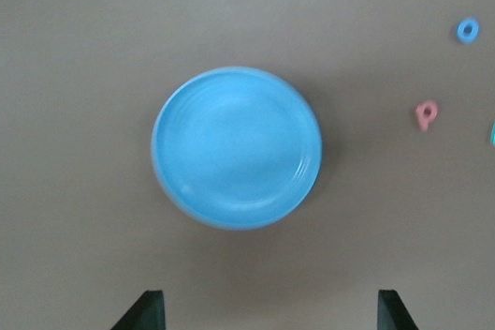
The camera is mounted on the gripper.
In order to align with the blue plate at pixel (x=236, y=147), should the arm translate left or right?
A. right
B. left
B. left
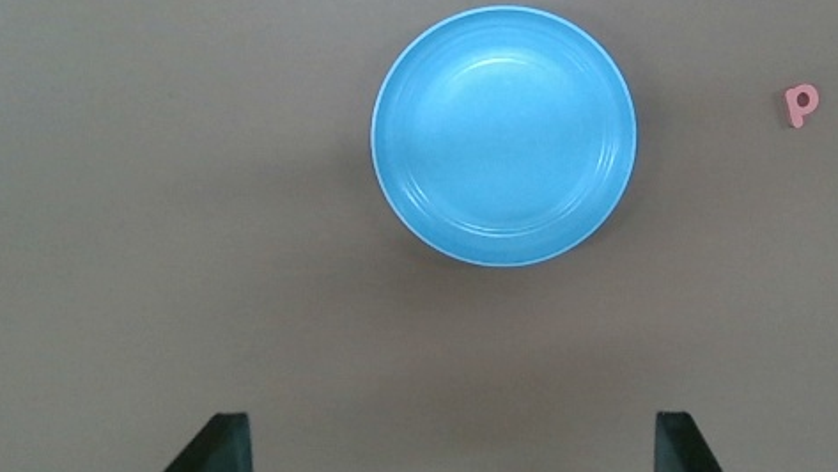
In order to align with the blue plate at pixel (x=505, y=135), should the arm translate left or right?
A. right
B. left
A. right
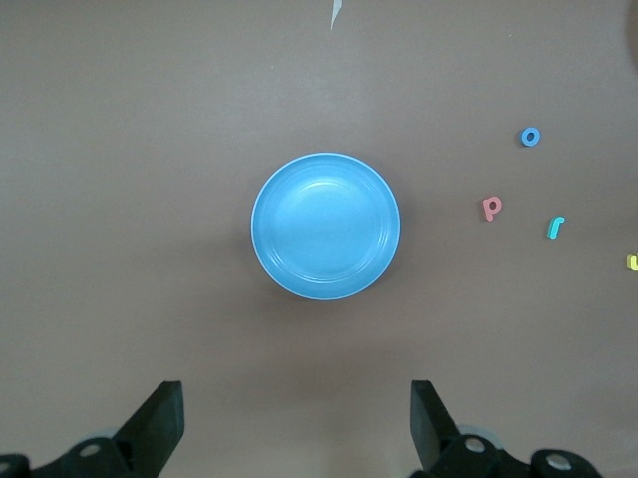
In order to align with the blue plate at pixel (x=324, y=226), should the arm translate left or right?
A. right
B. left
A. right
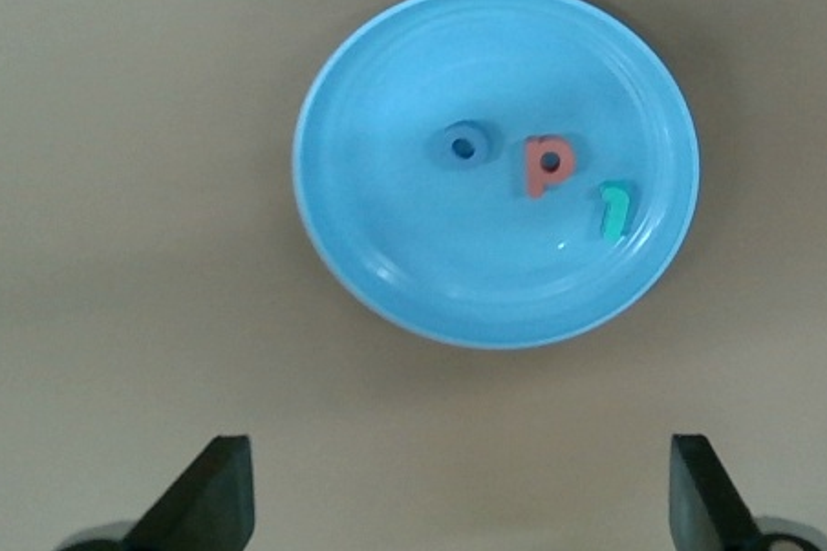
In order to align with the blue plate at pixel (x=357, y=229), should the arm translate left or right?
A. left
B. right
A. left
